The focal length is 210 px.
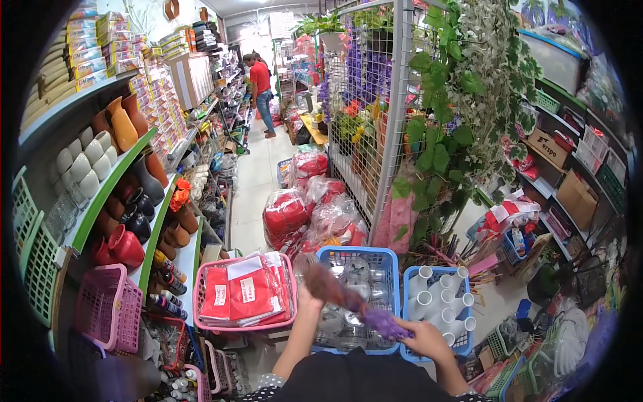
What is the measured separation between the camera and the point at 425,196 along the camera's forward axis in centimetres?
79.5

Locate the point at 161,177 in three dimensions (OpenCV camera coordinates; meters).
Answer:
(-0.964, -0.128, 0.909)

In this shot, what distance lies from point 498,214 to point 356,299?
5.745ft

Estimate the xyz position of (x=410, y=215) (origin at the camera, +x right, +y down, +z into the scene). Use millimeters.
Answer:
(356, 69, 817)

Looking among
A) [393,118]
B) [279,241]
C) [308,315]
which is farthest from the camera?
[279,241]

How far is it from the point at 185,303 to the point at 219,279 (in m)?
0.38

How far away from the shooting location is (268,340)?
3.761 feet

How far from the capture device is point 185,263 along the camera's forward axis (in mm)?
1013

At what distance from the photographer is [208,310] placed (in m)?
0.65

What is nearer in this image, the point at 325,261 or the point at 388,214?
the point at 325,261

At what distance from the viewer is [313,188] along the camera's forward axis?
1.34 metres

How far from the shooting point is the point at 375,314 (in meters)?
0.39

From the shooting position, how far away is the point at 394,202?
805 mm

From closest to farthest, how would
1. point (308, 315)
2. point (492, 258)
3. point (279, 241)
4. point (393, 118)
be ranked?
point (308, 315) < point (393, 118) < point (492, 258) < point (279, 241)

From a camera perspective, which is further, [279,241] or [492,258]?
[279,241]

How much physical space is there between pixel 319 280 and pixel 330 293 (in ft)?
0.14

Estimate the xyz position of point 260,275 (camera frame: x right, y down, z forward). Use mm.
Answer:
(-256, 299, 739)

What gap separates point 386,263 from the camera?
773 mm

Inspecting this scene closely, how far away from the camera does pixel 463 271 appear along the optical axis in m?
0.66

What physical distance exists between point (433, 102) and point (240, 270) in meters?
0.96

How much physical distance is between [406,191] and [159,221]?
1.14 meters

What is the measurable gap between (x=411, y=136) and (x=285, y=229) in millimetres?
1091

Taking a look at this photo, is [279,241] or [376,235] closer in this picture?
[376,235]
